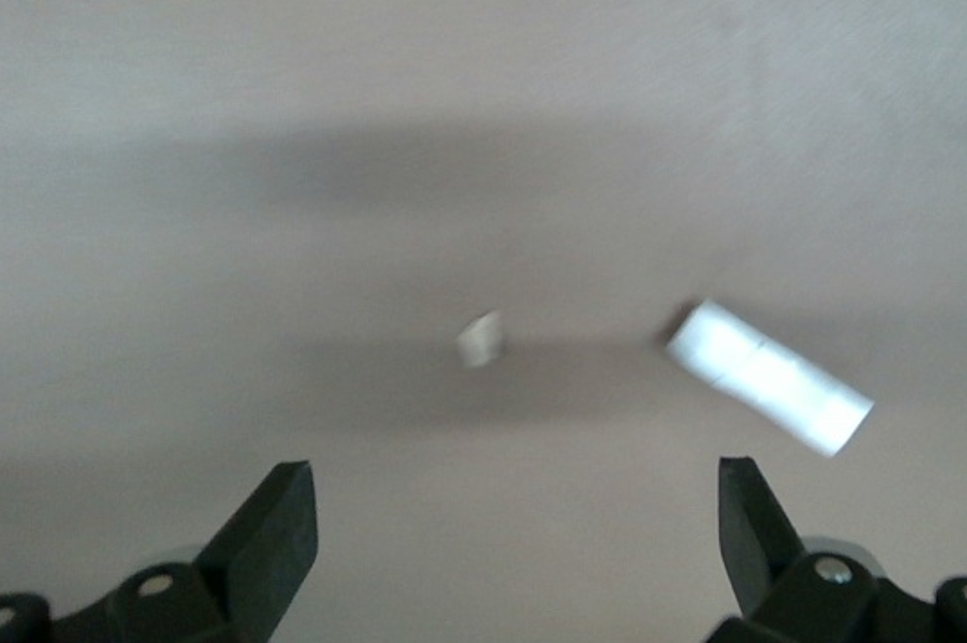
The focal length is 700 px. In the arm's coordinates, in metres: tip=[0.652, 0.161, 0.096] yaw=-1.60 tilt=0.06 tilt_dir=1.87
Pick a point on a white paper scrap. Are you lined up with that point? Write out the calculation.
White paper scrap: pixel (770, 378)
Where the gripper would land: (545, 348)
Gap right in the picture ≈ 0.078 m
Gap up in the picture ≈ -0.006 m
Picture right, in the arm's axes = (cos(yaw), sin(yaw)) = (cos(-1.60), sin(-1.60)) = (-0.029, -1.000)
Picture up, in the arm's axes = (-sin(yaw), cos(yaw)) = (1.000, -0.029)
Move = gap right × picture right + gap up × picture up = 0.078 × (-0.029, -1.000) + (-0.006) × (1.000, -0.029) = (-0.008, -0.078) m
Goal = tip + move = (0.652, 0.161) + (-0.008, -0.078) = (0.644, 0.083) m
Distance to move = √((-0.008)² + (-0.078)²) = 0.078 m
Lined up (within 0.02 m)? 0.078 ≥ 0.02, so no
